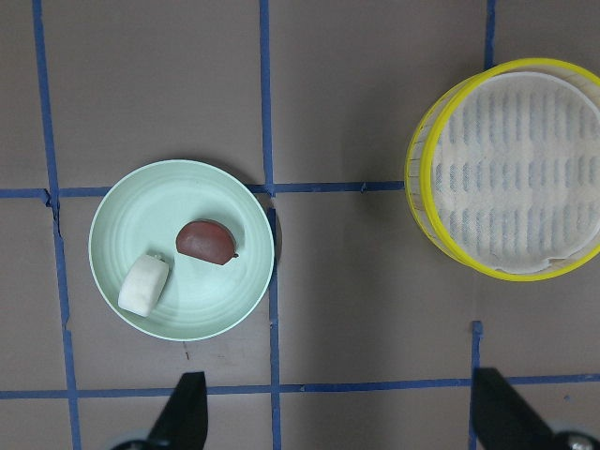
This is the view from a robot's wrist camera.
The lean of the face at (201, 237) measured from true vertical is 80°.
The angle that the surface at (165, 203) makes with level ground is 2°.
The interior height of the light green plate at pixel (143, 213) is 1 inch.
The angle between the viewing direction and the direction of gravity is 7°.
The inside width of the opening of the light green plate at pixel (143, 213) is 7 inches.
